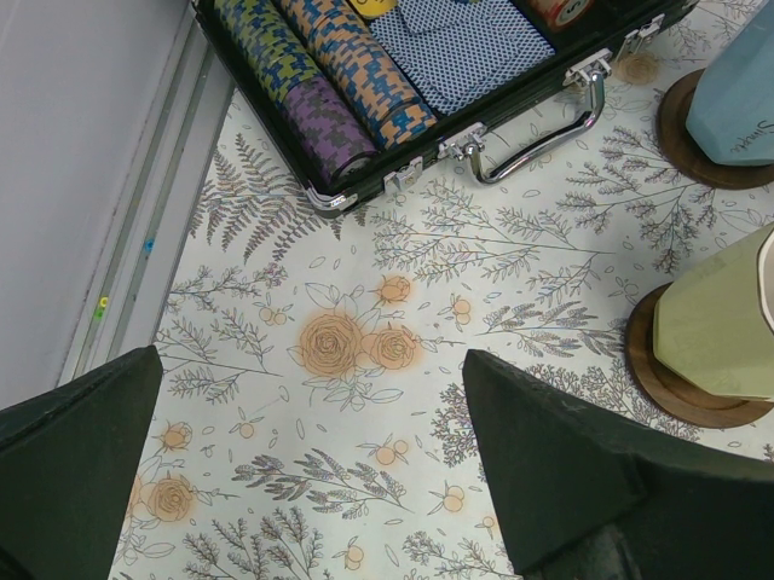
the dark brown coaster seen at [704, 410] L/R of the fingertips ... right
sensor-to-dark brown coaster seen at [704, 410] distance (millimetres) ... 299
